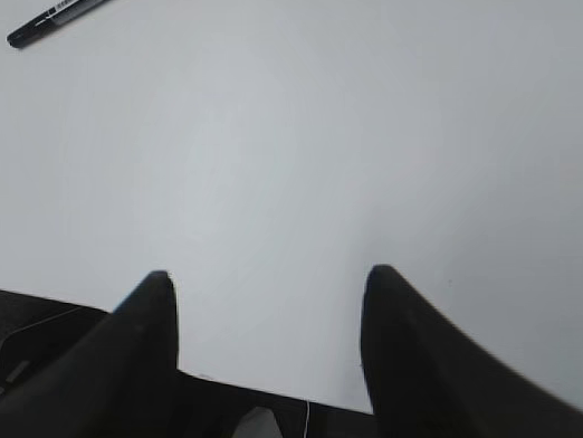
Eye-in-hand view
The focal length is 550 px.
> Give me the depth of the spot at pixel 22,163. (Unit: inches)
The camera is 11.2 inches from the spot at pixel 22,163.
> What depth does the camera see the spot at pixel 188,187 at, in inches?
About 10.9 inches from the camera.
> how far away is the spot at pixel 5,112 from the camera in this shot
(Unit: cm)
It's 28.7 centimetres away.
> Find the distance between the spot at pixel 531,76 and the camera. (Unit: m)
About 0.263 metres.
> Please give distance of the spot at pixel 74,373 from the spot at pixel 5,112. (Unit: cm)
It comes to 25.3 centimetres.
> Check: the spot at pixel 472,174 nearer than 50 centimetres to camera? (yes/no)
Yes.
